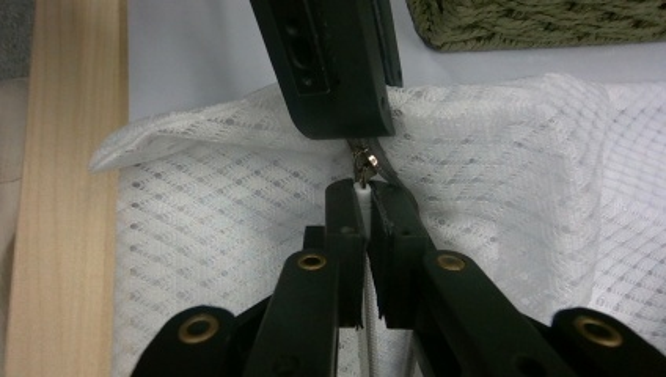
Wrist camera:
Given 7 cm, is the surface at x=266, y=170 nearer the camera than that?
no
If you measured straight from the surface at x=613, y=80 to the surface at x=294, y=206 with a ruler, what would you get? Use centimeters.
around 17.4 cm
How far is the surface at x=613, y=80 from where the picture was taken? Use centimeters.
around 17.1 cm
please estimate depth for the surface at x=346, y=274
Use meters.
around 0.070 m
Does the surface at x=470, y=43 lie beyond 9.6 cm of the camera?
yes
